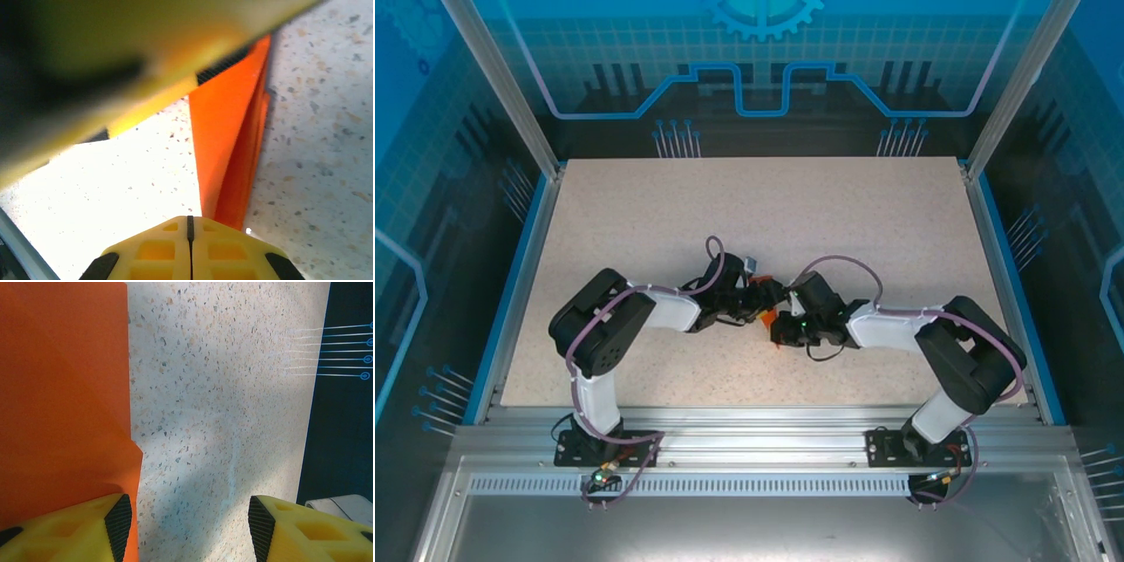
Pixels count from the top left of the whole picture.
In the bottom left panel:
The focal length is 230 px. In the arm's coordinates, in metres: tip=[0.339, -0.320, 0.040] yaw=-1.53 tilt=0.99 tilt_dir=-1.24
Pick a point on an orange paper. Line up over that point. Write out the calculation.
Orange paper: at (58, 398)
Going straight down, the gripper lands at: (139, 484)
Gap right in the picture ≈ -0.034 m
Gap up in the picture ≈ 0.045 m
Picture right, in the arm's axes = (cos(yaw), sin(yaw)) = (cos(-1.53), sin(-1.53)) = (0.041, -0.999)
Picture up, in the arm's axes = (-sin(yaw), cos(yaw)) = (0.999, 0.041)
Move = gap right · picture right + gap up · picture up = -0.034 · (0.041, -0.999) + 0.045 · (0.999, 0.041) = (0.044, 0.036) m
Target = tip + move = (0.339, -0.320) + (0.044, 0.036) = (0.383, -0.284) m
Distance to move = √(0.044² + 0.036²) = 0.057 m
Already lined up (within 0.02 m)? 0.057 ≥ 0.02, so no
